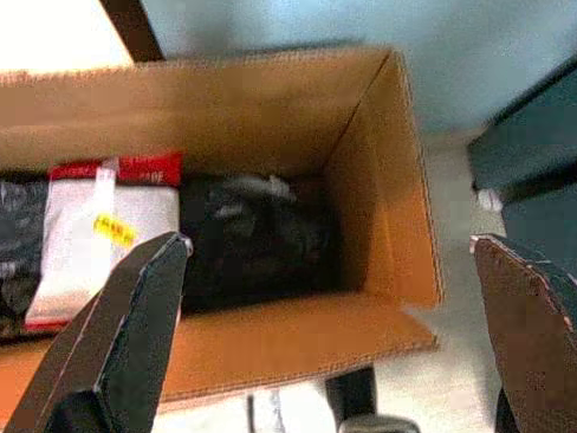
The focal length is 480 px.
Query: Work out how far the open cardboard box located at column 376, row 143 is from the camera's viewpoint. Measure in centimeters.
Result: About 40.4 centimeters.
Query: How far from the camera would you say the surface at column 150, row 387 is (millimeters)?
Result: Roughly 85 millimeters.
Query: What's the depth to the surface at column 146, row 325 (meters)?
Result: The depth is 0.083 meters.
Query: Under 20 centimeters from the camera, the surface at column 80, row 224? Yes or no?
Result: no
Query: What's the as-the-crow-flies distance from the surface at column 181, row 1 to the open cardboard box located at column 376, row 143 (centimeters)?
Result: Looks like 18.8 centimeters.
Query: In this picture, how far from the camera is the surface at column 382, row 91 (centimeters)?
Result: I'd estimate 37.6 centimeters.
